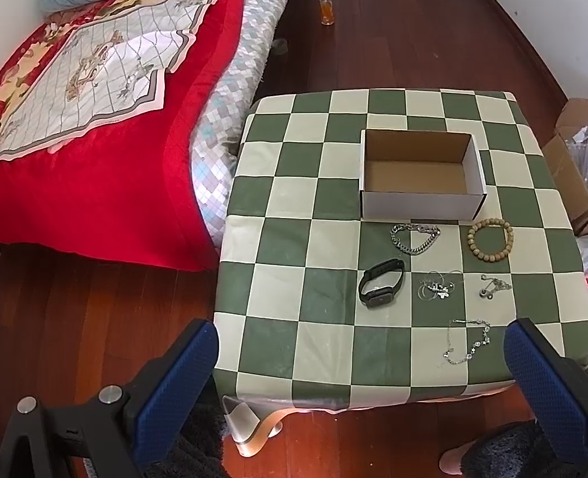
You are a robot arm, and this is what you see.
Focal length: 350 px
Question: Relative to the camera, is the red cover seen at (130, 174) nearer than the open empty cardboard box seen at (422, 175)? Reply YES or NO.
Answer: NO

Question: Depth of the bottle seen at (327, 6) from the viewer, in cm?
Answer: 147.9 centimetres

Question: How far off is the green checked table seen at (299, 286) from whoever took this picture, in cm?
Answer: 47.5 centimetres

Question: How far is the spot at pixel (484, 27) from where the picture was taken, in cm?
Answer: 141.5 centimetres

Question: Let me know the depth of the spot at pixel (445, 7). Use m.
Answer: 1.562 metres

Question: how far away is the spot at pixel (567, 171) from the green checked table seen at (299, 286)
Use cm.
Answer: 85.3 centimetres

